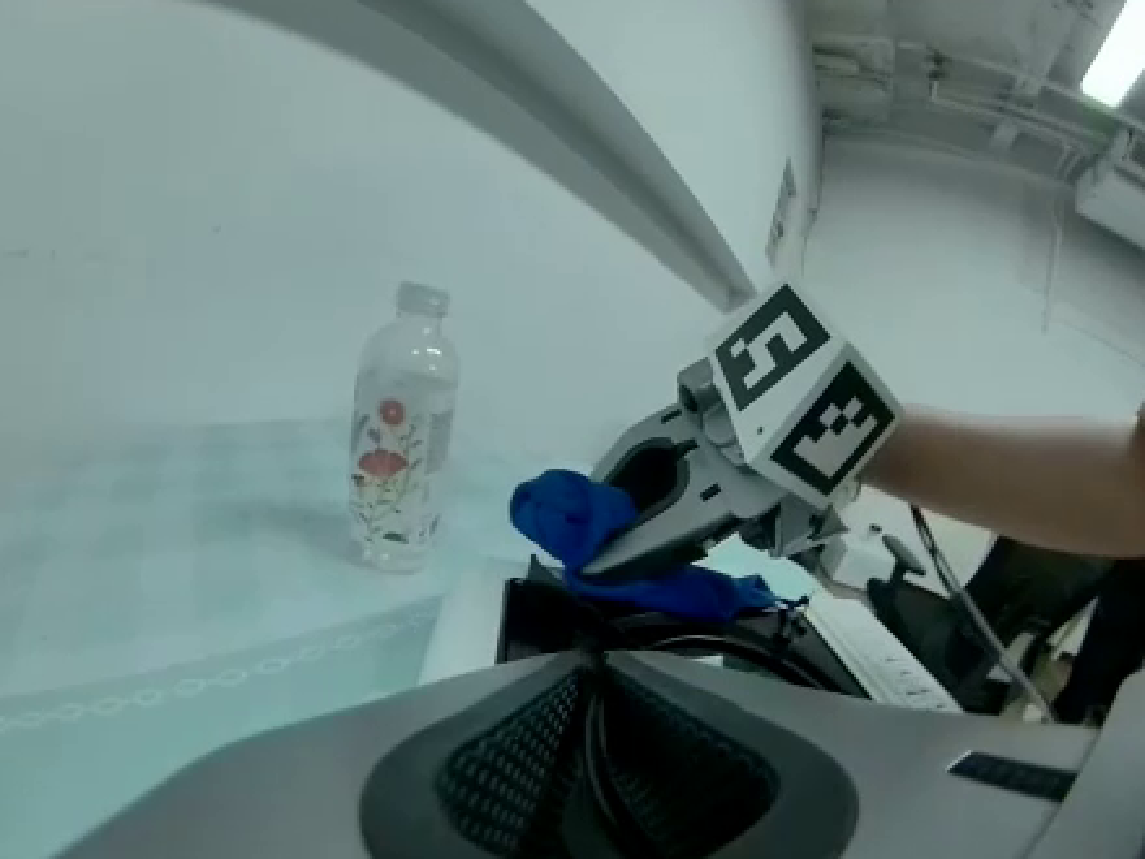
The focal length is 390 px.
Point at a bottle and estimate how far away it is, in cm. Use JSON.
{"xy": [407, 376], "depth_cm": 26.1}
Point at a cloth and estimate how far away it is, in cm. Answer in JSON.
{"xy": [568, 514], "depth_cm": 21.2}
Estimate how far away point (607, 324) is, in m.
1.17
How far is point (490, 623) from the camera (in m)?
0.19
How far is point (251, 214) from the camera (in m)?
0.38
